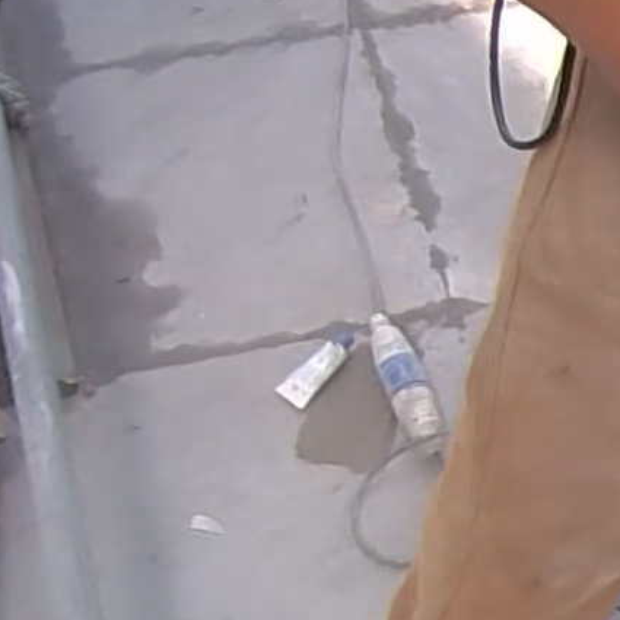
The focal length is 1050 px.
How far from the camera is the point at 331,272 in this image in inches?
51.98

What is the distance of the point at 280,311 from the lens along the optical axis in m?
1.283

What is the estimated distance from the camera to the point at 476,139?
141.5cm

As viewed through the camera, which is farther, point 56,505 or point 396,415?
point 396,415

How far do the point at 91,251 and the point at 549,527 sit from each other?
0.813m

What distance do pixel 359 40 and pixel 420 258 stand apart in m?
0.401

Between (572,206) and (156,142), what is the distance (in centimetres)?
97.8

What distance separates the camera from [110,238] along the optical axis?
1.327 m

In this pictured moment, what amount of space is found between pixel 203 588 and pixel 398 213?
556mm

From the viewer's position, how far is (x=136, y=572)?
40.86 inches

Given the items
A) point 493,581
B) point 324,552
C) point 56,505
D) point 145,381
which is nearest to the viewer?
point 493,581

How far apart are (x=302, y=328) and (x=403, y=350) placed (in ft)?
0.464

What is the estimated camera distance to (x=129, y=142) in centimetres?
140.0

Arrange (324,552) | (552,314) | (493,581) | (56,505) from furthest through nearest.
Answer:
1. (324,552)
2. (56,505)
3. (493,581)
4. (552,314)

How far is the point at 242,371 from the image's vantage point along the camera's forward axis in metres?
1.244

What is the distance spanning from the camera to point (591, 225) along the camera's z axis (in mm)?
480

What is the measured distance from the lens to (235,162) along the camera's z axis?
1397 mm

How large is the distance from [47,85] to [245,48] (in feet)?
0.977

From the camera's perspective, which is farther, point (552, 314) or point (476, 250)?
point (476, 250)

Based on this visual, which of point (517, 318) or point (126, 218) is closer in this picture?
point (517, 318)

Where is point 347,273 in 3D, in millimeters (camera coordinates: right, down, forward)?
(48, -45, 1318)

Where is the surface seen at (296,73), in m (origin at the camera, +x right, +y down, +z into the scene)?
(-0.017, -0.331, 1.503)

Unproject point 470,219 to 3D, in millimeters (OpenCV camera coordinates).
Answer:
(207, -117, 1349)
